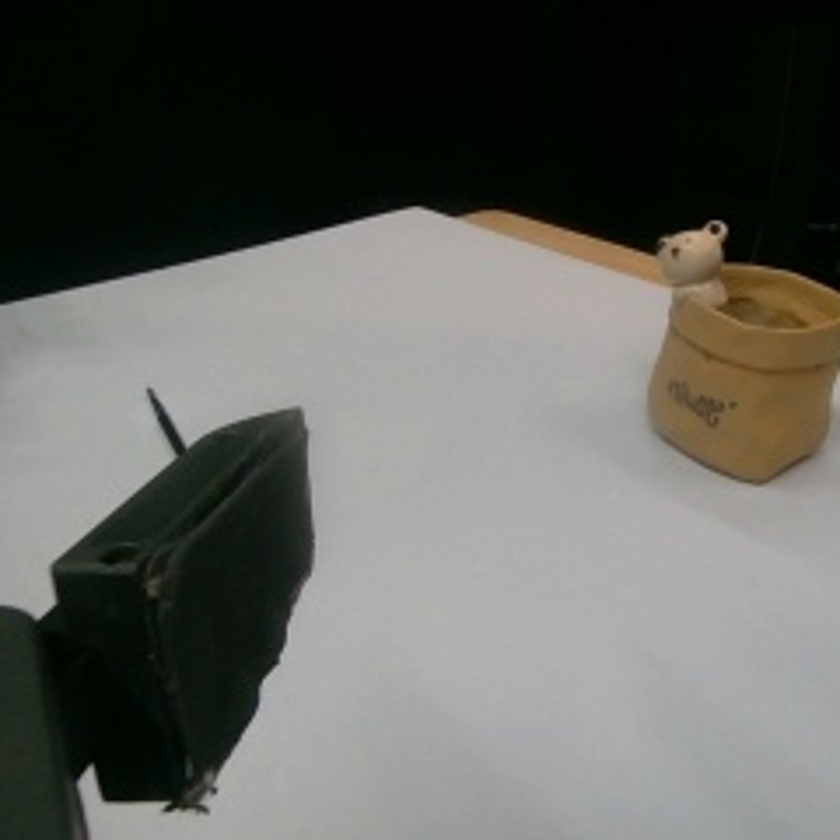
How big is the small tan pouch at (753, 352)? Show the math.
Actual size ~ 10.0 cm
Endpoints: (720, 469), (777, 271)
Size in the image = sqrt((777 - 720)**2 + (469 - 271)**2) = 206 px
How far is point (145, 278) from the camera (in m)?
0.585
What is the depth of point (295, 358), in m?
0.461
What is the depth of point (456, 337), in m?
0.484
